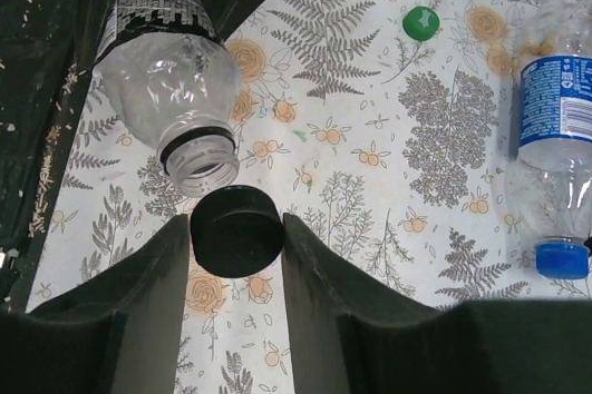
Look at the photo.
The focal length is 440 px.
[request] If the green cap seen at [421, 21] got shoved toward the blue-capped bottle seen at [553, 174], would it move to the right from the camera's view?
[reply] Yes.
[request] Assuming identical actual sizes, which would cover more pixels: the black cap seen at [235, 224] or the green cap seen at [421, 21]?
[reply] The black cap.
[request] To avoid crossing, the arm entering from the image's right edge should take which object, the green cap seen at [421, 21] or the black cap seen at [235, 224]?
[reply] The green cap.
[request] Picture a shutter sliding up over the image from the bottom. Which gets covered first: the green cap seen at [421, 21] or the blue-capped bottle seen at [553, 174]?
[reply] The blue-capped bottle.
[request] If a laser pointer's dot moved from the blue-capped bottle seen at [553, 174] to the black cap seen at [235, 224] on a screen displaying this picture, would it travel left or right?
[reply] Left.
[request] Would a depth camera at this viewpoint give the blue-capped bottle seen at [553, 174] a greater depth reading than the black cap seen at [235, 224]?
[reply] Yes.
